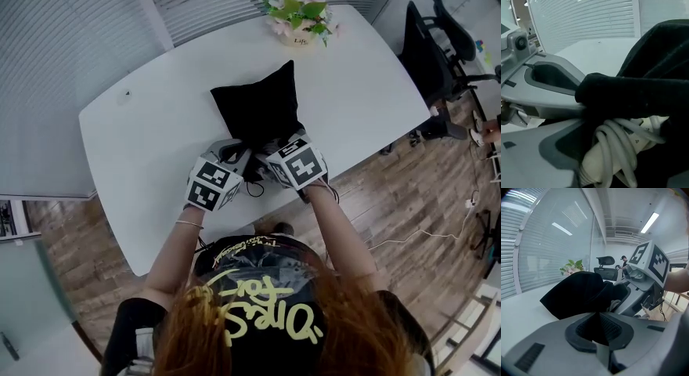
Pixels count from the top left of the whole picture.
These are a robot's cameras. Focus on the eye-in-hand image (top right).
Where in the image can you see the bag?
(685,65)

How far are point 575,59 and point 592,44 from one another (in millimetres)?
164

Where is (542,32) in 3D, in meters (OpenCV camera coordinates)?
(-0.596, -0.593, 0.899)

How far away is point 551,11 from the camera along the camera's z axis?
2.107 ft

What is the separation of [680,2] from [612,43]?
0.368m

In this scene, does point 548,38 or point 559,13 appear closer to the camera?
point 559,13

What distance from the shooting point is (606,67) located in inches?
10.54

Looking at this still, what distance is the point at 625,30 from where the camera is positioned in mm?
418

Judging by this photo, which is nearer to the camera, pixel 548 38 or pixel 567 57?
pixel 567 57

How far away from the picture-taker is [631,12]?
33.2cm

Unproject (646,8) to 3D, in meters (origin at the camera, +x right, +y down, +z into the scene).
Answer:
(0.205, -0.380, 0.277)

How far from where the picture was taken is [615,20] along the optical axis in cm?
40.9

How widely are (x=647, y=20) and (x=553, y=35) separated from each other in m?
0.818

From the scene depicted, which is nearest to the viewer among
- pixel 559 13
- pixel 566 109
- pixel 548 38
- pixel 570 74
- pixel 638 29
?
pixel 566 109

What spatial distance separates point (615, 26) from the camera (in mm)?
433

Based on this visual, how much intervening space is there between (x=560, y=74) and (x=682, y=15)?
19.59 inches

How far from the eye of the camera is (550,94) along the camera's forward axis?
0.103 meters

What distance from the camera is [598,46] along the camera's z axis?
427 mm
